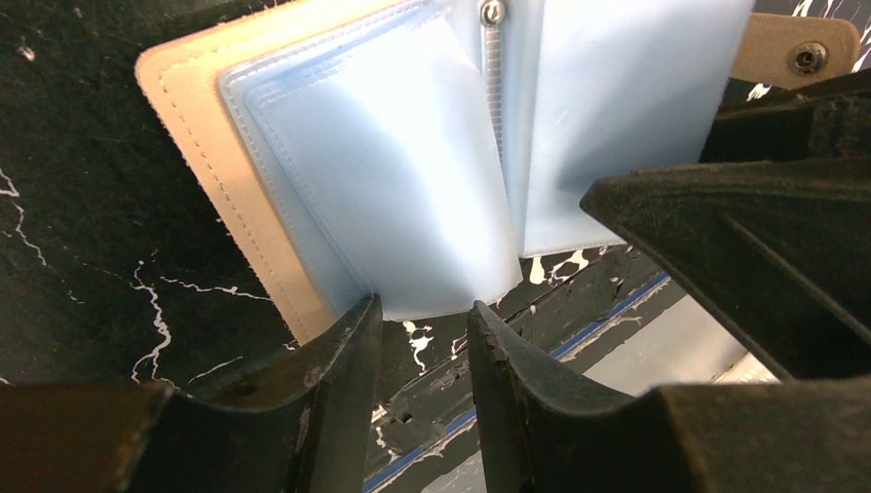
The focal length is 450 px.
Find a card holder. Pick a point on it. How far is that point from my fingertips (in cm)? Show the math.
Where the fingertips would meet: pixel (420, 304), depth ~ 14.9 cm
Card holder: pixel (357, 107), depth ~ 9.9 cm
Forward = object depth - fingertip depth = 9.9 - 14.9 = -5.0 cm
Right of the fingertips ~ -1.3 cm
Down from the fingertips ~ -5.0 cm
Total distance = sqrt(forward**2 + right**2 + down**2) = sqrt((-5.0)**2 + (-1.3)**2 + (-5.0)**2) = 7.2 cm
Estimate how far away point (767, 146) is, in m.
0.131
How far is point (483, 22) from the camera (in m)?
0.110
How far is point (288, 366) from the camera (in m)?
0.087
